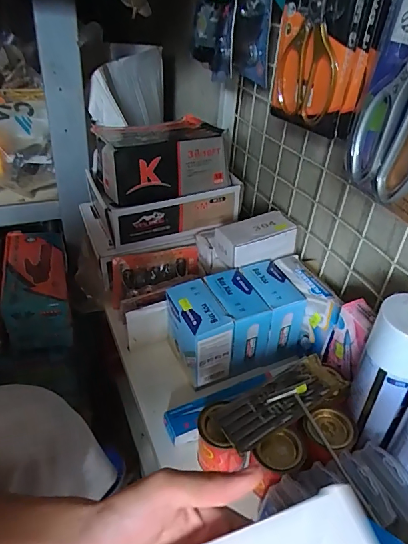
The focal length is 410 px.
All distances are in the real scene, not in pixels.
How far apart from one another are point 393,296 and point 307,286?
0.166 meters

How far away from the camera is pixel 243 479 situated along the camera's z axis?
0.235 metres

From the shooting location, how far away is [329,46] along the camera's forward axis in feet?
1.467

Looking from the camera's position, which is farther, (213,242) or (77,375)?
(77,375)

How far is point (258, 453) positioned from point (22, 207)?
64.0 cm

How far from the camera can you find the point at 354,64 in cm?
43.8

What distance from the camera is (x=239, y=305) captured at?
20.66 inches

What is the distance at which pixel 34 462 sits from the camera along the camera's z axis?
332 mm

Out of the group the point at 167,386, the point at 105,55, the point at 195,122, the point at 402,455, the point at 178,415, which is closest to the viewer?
the point at 402,455

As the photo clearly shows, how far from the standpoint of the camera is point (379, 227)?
518mm

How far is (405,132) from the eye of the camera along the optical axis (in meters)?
0.367

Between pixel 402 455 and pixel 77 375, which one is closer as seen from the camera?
pixel 402 455

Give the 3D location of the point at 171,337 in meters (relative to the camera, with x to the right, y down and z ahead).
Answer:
(-0.046, 0.094, 0.587)

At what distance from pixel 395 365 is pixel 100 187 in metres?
0.516

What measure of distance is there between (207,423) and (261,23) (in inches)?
21.79

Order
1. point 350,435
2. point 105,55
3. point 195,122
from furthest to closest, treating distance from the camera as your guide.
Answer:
point 105,55 > point 195,122 > point 350,435

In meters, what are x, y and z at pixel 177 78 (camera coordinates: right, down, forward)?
(-0.070, -0.512, 1.088)

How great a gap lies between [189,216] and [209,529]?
48.2 centimetres

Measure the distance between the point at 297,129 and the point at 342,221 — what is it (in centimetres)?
17.6

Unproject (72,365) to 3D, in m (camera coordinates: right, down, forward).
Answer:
(-0.283, 0.200, 0.884)

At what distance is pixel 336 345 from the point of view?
0.518 m

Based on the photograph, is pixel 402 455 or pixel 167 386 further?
pixel 167 386

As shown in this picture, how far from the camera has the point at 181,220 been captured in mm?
668
